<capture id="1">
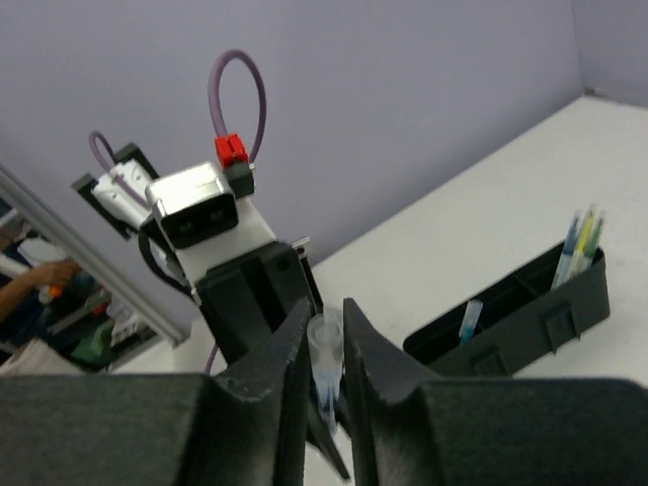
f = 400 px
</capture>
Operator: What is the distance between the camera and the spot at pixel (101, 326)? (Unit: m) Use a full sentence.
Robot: The depth at the spot at pixel (101, 326) is 1.416 m.
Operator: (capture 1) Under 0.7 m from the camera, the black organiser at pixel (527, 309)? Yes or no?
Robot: Yes.
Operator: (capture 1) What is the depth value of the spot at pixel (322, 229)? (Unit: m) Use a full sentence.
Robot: The photo places the spot at pixel (322, 229) at a depth of 0.856 m.
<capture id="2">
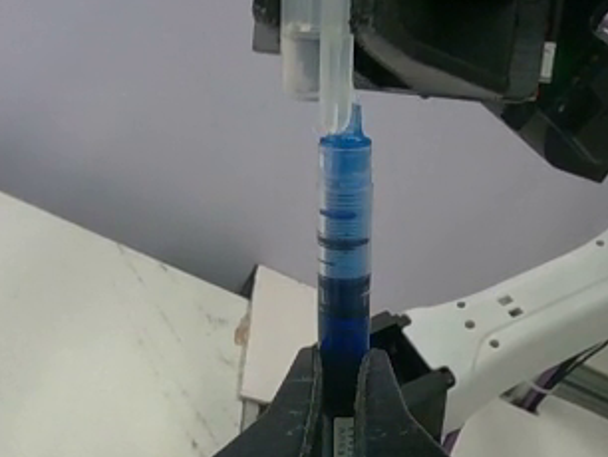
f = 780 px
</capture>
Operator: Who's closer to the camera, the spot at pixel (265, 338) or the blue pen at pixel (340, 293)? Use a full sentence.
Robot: The nearer to the camera, of the spot at pixel (265, 338) and the blue pen at pixel (340, 293), is the blue pen at pixel (340, 293).
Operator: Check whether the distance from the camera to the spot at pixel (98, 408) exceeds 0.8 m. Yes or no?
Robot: No.
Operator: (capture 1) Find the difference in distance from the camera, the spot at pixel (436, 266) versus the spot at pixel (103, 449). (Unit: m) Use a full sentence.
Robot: The range offset of the spot at pixel (436, 266) beyond the spot at pixel (103, 449) is 0.636 m.
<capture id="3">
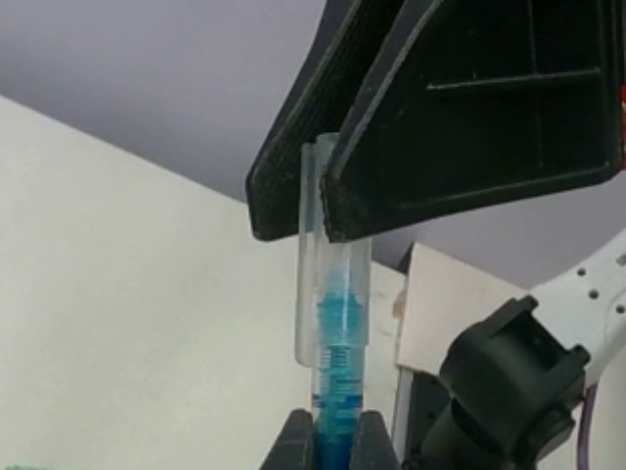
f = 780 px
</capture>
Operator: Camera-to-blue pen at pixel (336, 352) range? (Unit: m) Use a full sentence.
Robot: The photo places the blue pen at pixel (336, 352) at a depth of 0.130 m.
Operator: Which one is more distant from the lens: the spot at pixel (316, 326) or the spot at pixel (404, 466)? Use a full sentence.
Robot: In this photo, of the spot at pixel (316, 326) and the spot at pixel (404, 466), the more distant one is the spot at pixel (404, 466).
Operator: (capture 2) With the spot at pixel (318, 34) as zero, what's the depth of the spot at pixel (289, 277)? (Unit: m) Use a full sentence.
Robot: The depth of the spot at pixel (289, 277) exceeds that of the spot at pixel (318, 34) by 0.635 m.
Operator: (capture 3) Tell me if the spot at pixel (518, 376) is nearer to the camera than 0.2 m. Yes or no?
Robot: No.
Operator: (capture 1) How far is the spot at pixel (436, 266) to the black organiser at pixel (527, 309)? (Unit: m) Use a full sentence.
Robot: distance from the spot at pixel (436, 266) to the black organiser at pixel (527, 309) is roughly 0.255 m
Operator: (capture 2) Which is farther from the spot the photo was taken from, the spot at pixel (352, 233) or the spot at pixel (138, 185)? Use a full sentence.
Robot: In terms of distance to the camera, between the spot at pixel (352, 233) and the spot at pixel (138, 185) the larger belongs to the spot at pixel (138, 185).
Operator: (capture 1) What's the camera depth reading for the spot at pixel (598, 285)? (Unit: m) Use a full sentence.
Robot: The spot at pixel (598, 285) is at a depth of 0.428 m.
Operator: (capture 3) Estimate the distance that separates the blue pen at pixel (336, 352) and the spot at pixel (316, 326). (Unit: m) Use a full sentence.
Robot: Going straight from the blue pen at pixel (336, 352) to the spot at pixel (316, 326) covers 0.006 m.
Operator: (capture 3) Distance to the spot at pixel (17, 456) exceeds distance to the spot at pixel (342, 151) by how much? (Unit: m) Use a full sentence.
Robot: The spot at pixel (17, 456) is farther from the camera than the spot at pixel (342, 151) by 0.309 m.
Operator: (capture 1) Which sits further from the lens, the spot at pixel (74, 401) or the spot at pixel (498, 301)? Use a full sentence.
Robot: As for the spot at pixel (498, 301) and the spot at pixel (74, 401), the farther away is the spot at pixel (498, 301).
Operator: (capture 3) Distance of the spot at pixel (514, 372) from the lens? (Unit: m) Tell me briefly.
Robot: The spot at pixel (514, 372) sits 0.461 m from the camera.
